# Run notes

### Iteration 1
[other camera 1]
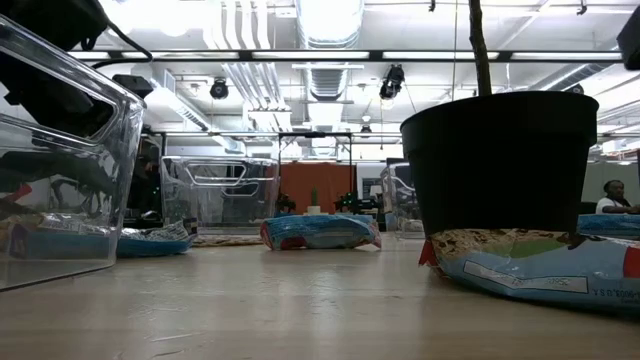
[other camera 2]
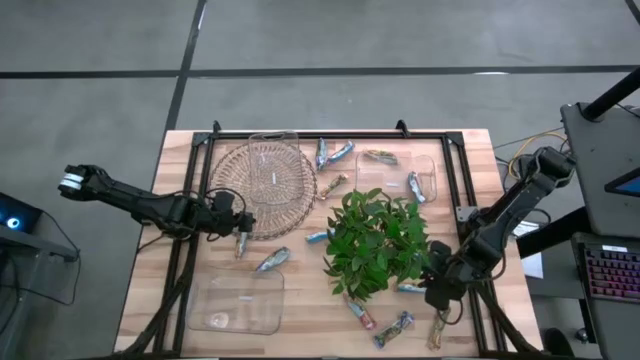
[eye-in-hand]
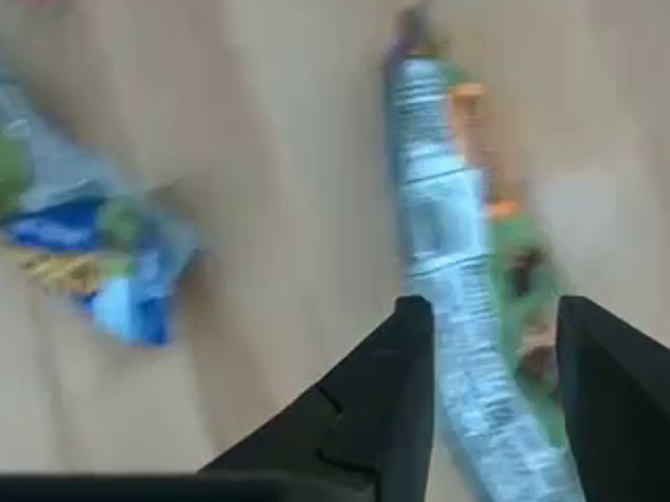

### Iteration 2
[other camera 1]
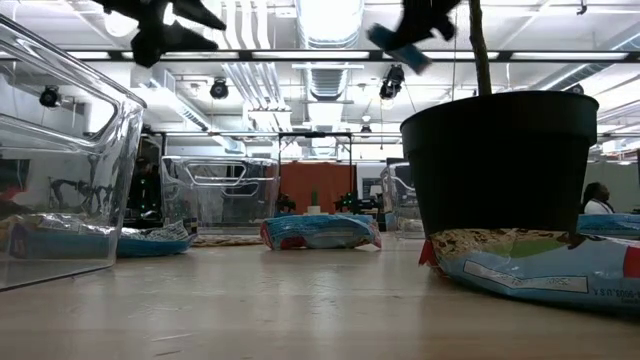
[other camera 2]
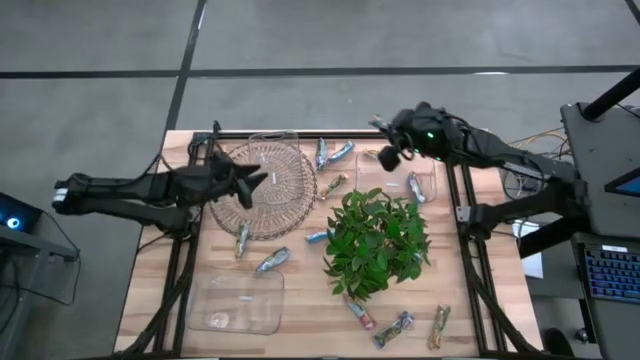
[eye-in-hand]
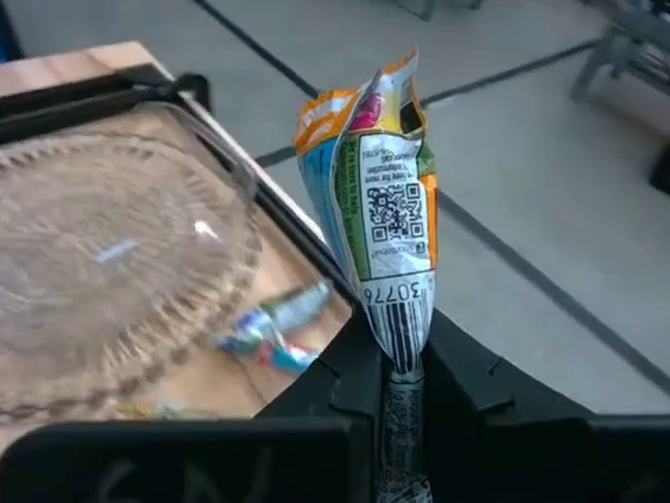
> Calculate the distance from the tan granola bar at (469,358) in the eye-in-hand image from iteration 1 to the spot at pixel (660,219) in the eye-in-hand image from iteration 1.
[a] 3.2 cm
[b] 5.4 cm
b
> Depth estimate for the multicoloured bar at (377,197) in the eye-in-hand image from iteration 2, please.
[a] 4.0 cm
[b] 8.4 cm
b
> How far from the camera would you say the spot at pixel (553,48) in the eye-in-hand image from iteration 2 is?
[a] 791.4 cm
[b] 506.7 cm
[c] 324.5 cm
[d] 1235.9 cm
c
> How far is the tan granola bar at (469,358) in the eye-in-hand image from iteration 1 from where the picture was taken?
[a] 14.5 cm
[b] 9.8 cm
a
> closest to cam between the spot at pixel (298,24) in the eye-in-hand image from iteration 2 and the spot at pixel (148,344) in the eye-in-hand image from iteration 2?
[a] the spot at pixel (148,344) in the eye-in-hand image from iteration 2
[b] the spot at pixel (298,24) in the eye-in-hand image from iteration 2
a
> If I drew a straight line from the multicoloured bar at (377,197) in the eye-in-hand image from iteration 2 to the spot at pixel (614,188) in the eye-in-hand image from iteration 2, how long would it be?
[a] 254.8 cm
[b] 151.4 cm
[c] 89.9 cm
a
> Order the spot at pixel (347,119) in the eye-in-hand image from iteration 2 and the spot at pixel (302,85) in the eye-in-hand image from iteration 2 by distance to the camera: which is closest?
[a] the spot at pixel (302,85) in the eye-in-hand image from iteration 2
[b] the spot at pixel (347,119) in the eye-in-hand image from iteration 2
b
